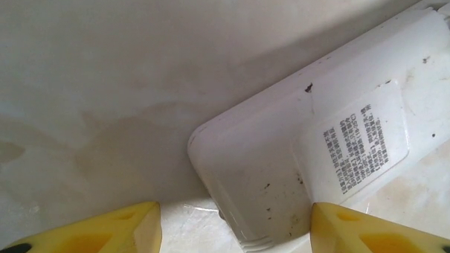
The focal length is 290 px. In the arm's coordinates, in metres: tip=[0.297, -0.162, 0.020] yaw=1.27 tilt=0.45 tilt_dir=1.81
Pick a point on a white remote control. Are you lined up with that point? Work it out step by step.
White remote control: pixel (319, 143)
Where the gripper would land: (235, 215)
Offset right in the picture: about 0.021 m
Offset up in the picture: about 0.025 m
Picture right, in the arm's axes = (cos(yaw), sin(yaw)) = (cos(1.27), sin(1.27)) = (0.296, 0.955)
Picture up, in the arm's axes = (-sin(yaw), cos(yaw)) = (-0.955, 0.296)
Move = offset right * picture right + offset up * picture up = 0.021 * (0.296, 0.955) + 0.025 * (-0.955, 0.296) = (-0.018, 0.027) m
New position = tip + move = (0.297, -0.162) + (-0.018, 0.027) = (0.279, -0.135) m
Distance to move = sqrt((-0.018)^2 + 0.027^2) = 0.032 m
Lined up (within 0.02 m)? 0.032 >= 0.02, so no
